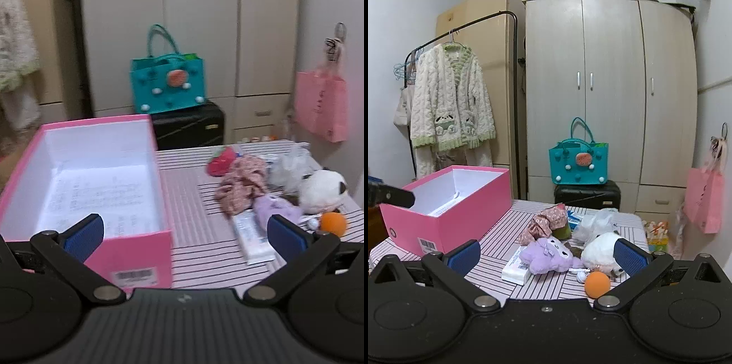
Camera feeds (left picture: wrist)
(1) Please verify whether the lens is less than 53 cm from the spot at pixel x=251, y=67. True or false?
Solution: False
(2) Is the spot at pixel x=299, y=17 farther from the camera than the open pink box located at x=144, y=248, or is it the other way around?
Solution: The spot at pixel x=299, y=17
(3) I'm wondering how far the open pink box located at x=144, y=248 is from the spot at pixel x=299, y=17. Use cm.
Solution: 141.1 cm
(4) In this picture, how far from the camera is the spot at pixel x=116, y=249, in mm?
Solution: 243 mm
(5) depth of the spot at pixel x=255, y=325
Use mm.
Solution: 50 mm
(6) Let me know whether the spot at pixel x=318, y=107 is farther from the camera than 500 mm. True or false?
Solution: True
